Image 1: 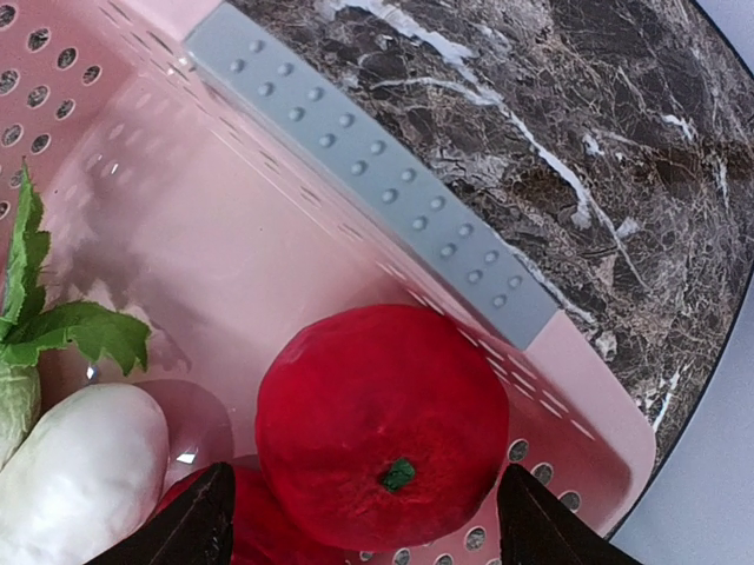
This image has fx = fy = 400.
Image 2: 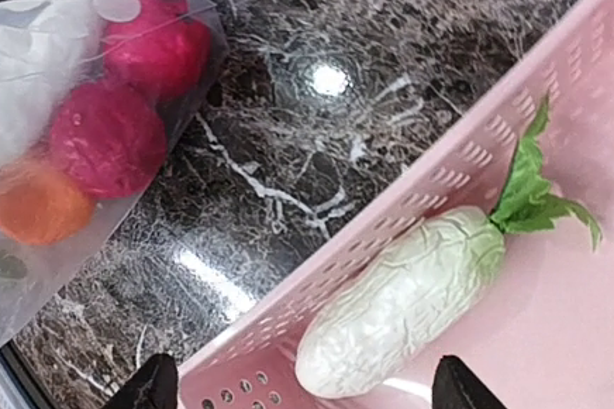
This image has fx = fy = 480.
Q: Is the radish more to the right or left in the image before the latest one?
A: left
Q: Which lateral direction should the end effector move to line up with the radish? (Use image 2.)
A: right
